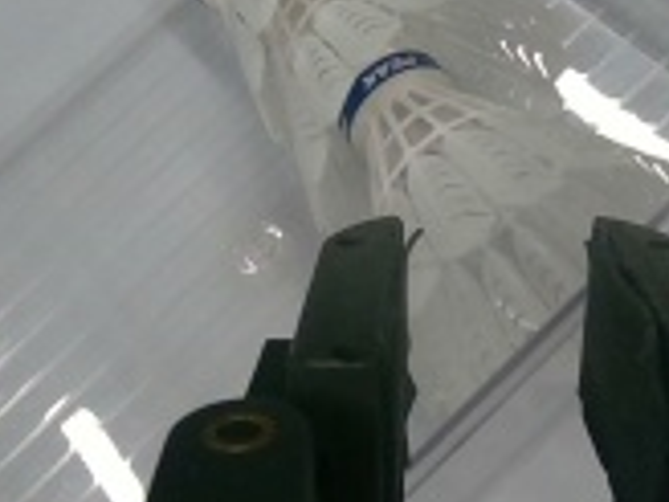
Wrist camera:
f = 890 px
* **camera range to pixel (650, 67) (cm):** 20.3
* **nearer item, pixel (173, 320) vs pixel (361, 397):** pixel (361, 397)
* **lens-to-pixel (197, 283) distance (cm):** 21.8
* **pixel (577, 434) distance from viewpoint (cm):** 18.2
